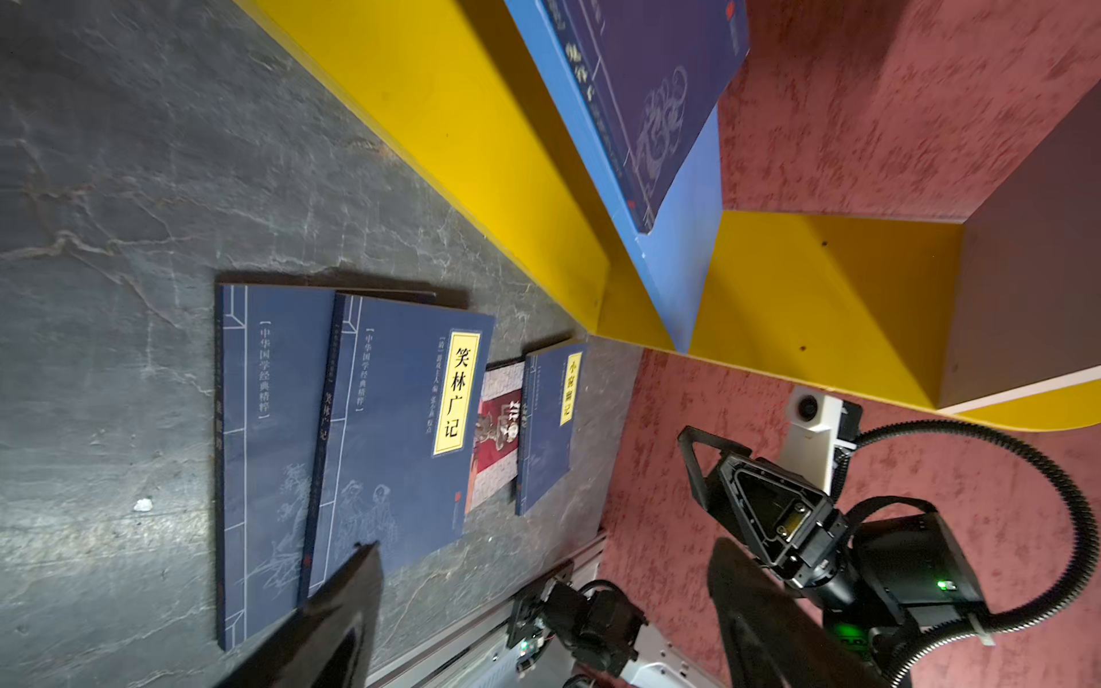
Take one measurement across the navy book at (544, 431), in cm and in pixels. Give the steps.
Real size ~ 19.1 cm
Edge pixels: (534, 504), (556, 345)
Size in the image = sqrt((556 - 534)**2 + (504 - 345)**2) = 161 px
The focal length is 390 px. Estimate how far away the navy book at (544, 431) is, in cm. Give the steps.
Depth = focal length * real size / size in the image = 390 * 19.1 / 161 = 46.3 cm
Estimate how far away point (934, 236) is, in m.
0.432
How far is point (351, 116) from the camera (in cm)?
22.2
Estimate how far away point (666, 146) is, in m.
0.229
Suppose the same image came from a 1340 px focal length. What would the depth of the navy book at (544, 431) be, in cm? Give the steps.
Depth = focal length * real size / size in the image = 1340 * 19.1 / 161 = 159.0 cm
